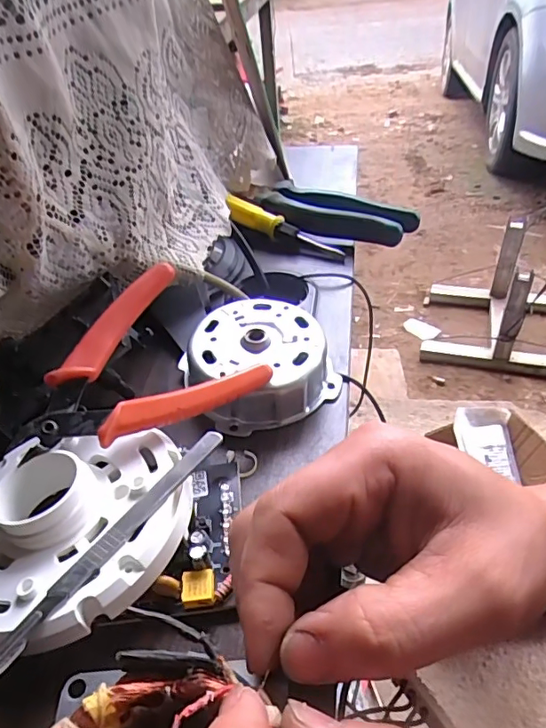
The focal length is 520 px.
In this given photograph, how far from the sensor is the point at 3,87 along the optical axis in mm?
242

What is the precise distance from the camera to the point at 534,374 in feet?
5.060

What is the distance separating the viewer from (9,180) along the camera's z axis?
0.812 feet

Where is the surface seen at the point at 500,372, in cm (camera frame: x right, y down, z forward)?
(67.5, 3.5, 156.8)

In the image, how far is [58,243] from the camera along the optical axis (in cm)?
28.9

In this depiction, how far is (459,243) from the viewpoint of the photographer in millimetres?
2305

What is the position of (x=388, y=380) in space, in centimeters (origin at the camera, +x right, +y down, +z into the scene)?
(34.8, 5.9, 158.1)

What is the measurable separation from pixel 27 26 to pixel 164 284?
4.94 inches

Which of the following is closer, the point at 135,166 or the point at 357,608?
the point at 357,608

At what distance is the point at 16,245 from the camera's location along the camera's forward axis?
0.271 m

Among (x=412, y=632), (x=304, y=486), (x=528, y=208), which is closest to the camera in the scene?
(x=412, y=632)

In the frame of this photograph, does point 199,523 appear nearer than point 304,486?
No

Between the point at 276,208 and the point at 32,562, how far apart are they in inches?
13.23

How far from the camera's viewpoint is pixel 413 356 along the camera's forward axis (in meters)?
1.672

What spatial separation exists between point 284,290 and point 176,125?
145 mm

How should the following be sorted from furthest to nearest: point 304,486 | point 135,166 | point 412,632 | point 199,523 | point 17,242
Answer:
point 135,166 > point 17,242 > point 199,523 > point 304,486 > point 412,632

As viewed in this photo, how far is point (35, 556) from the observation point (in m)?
0.200

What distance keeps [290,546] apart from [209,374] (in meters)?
0.139

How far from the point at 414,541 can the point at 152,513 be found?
0.106 meters

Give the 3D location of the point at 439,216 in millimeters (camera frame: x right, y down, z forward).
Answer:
(782, -678, 2570)

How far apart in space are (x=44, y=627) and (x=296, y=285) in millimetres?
284

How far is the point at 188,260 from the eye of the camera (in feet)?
1.163

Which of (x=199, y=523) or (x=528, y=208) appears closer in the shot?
(x=199, y=523)
